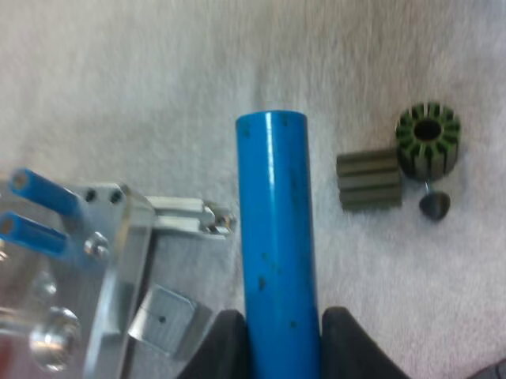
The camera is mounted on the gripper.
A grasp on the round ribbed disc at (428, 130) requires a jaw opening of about 3.8 centimeters.
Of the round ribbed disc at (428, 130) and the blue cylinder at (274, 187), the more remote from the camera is the round ribbed disc.
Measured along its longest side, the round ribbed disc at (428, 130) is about 5.3 centimeters.
